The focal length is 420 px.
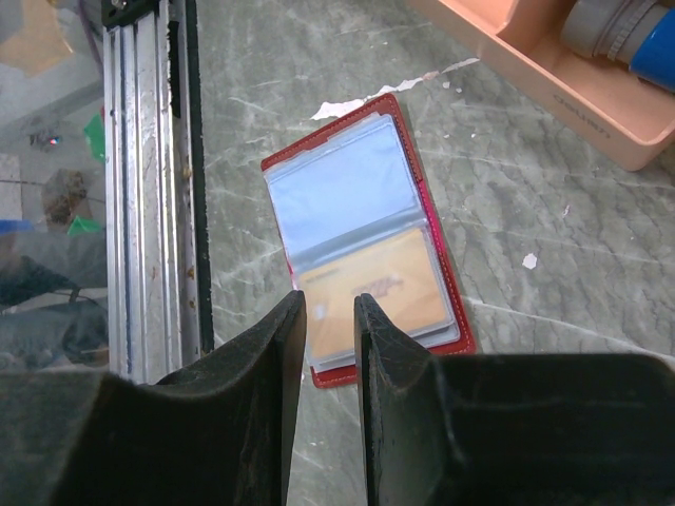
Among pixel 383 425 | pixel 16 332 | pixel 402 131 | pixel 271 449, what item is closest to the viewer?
pixel 383 425

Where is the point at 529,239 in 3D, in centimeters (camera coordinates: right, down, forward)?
(9.5, -0.5, 21.3)

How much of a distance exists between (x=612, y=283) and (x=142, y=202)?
0.347m

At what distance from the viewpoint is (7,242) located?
1.616 ft

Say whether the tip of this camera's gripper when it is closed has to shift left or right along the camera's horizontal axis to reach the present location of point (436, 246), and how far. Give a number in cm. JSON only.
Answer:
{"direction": "right", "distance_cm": 5.4}

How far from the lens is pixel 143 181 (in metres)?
0.358

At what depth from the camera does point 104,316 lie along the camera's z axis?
0.383 meters

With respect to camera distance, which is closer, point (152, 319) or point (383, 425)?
point (383, 425)

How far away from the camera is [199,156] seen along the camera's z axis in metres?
0.335

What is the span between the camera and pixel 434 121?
9.52 inches

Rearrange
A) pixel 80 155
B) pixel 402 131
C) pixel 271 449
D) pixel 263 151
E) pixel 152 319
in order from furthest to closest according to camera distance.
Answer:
pixel 80 155, pixel 152 319, pixel 263 151, pixel 402 131, pixel 271 449

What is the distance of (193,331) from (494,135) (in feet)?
0.868

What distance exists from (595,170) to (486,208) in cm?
5.4

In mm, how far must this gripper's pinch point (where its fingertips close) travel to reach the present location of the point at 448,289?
96

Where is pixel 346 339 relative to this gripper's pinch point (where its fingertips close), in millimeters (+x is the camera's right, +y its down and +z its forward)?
(4, 36, 96)

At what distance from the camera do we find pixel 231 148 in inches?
12.41

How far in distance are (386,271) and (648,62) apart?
15.4 cm

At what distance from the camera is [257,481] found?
0.076 m

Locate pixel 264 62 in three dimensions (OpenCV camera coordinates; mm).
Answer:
(-60, -139, 307)

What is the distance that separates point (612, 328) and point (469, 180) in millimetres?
101

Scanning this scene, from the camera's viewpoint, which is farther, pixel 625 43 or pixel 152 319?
pixel 152 319

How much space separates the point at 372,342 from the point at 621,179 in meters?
0.170

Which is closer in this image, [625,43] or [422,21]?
[625,43]

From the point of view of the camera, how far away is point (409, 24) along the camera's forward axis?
25.4 cm

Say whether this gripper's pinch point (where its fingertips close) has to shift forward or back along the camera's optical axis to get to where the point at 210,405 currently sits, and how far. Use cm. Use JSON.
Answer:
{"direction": "back", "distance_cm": 9.9}

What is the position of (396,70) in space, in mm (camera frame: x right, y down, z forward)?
(31, -111, 256)

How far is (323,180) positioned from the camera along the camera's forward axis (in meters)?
0.263
